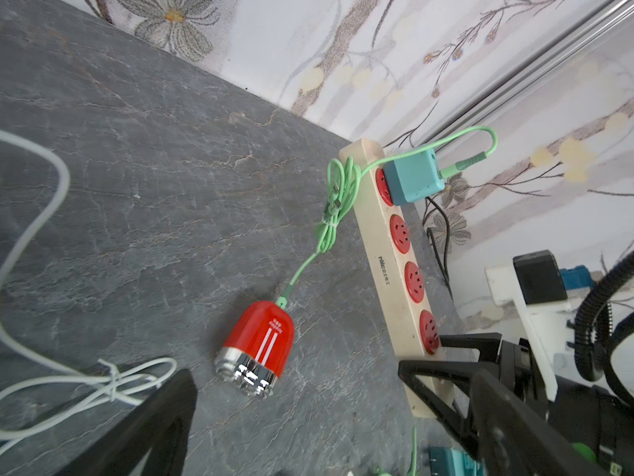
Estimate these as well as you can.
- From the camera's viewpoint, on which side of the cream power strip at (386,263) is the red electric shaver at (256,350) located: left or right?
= left
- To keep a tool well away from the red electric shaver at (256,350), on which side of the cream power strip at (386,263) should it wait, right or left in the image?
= right
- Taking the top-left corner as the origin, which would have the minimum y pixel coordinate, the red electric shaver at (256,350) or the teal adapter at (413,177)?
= the teal adapter
